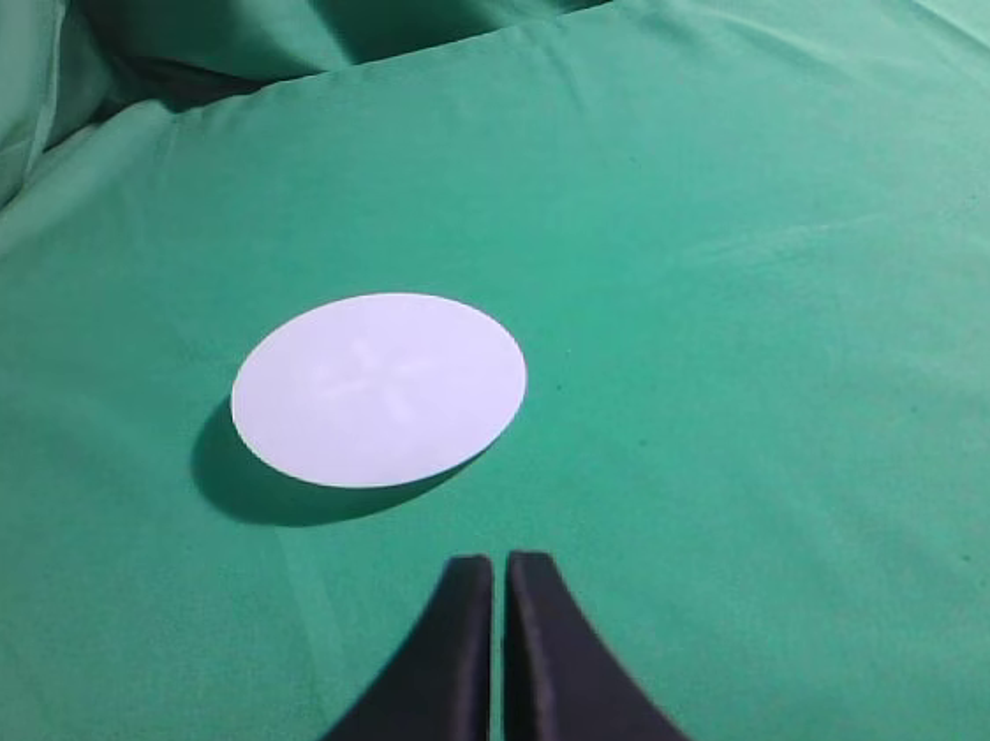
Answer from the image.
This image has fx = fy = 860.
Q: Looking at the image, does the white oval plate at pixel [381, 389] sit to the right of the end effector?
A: No
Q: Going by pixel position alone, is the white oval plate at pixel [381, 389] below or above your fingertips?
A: In the camera image, the white oval plate at pixel [381, 389] is above the fingertips.
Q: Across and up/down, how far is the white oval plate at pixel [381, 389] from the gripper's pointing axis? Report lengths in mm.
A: It's 46 millimeters to the left and 51 millimeters down in the gripper's frame.
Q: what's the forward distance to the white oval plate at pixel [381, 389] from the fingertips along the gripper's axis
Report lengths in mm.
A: Still 224 millimeters.
